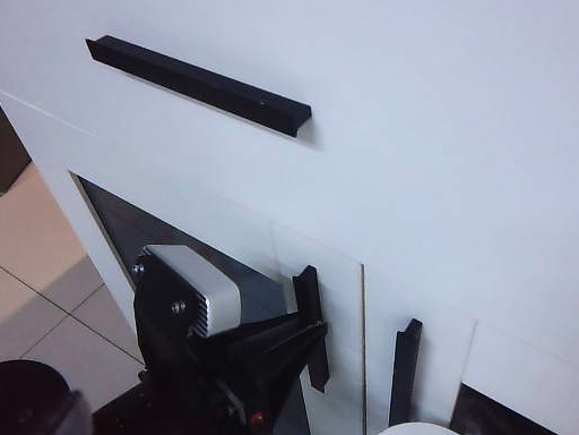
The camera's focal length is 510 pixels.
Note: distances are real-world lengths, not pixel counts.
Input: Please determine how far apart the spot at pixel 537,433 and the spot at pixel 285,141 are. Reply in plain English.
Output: approx 224 millimeters
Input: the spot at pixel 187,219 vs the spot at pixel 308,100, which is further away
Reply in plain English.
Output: The spot at pixel 187,219 is the farther one.
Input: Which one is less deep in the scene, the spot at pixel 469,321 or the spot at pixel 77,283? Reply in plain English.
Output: The spot at pixel 469,321 is nearer the lens.
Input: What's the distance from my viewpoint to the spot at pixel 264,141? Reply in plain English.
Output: Its depth is about 276 millimeters.
